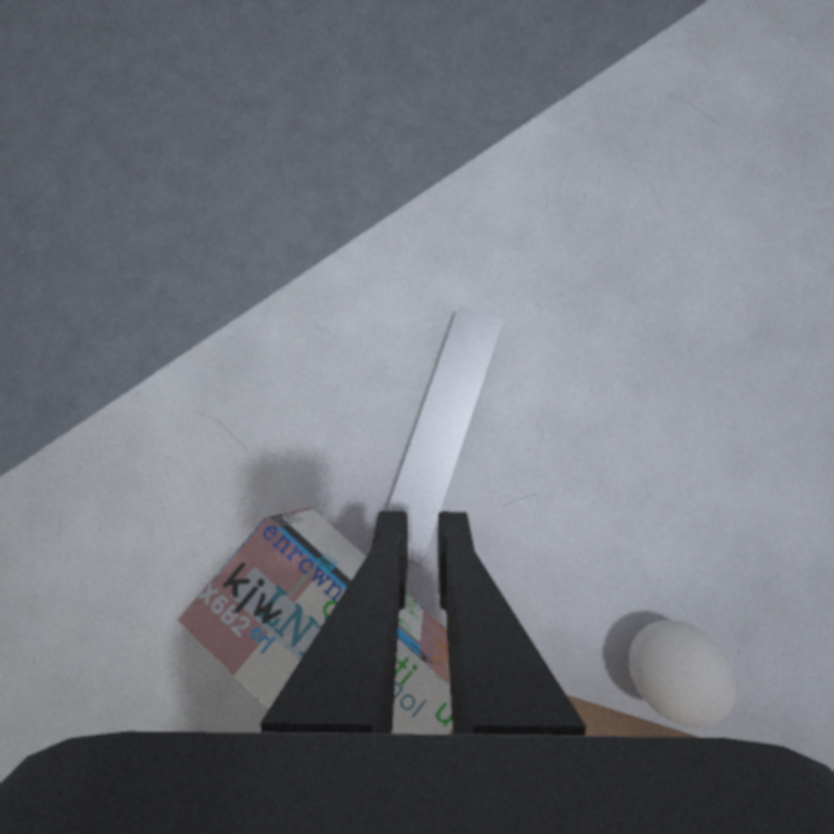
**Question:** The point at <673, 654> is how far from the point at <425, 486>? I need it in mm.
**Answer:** about 124 mm

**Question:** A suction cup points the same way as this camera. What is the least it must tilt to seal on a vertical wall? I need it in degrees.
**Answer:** about 82 degrees

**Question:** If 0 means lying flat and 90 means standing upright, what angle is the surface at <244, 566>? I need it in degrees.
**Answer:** about 0 degrees

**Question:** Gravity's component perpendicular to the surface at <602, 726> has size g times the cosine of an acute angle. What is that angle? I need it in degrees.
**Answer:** about 90 degrees

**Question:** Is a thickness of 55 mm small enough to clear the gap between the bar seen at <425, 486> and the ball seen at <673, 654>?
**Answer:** yep

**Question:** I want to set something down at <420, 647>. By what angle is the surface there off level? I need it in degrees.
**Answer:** about 90 degrees

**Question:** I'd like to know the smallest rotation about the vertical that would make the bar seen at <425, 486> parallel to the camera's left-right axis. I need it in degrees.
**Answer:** about 71 degrees

